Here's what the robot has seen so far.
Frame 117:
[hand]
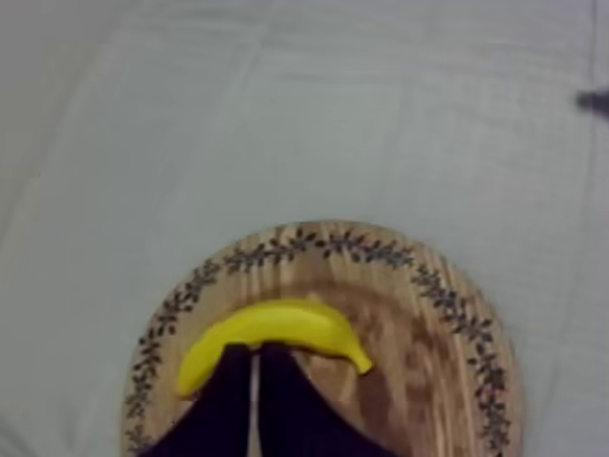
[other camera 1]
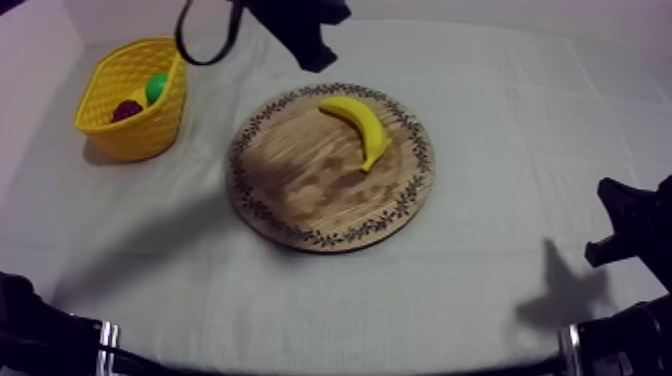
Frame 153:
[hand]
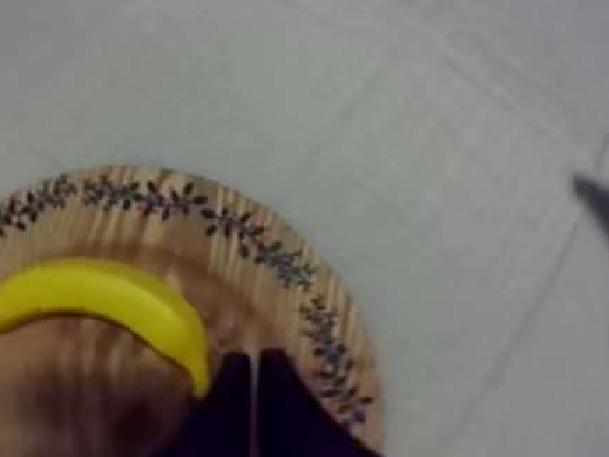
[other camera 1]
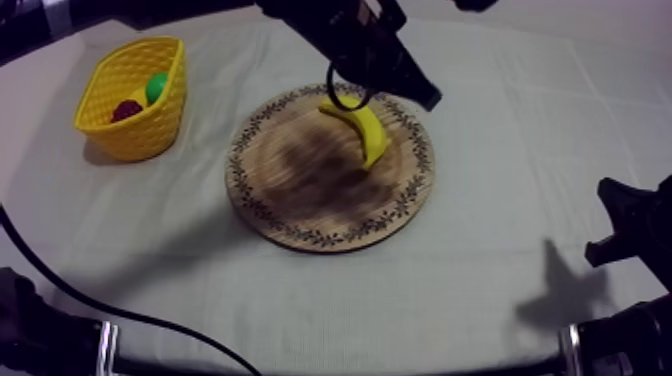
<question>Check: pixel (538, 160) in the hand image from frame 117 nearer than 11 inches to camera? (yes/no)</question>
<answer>no</answer>
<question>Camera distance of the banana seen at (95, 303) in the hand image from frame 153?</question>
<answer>11.8 inches</answer>
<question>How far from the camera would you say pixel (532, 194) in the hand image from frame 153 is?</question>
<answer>14.3 inches</answer>
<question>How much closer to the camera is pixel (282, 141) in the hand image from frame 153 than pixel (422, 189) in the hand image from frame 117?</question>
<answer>3.5 inches</answer>
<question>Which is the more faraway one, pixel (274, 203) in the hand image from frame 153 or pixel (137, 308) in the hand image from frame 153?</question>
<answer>pixel (274, 203) in the hand image from frame 153</answer>
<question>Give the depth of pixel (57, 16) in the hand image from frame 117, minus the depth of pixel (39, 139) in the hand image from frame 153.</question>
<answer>7.3 inches</answer>
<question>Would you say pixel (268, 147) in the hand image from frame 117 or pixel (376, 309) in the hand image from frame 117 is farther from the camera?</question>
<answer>pixel (268, 147) in the hand image from frame 117</answer>
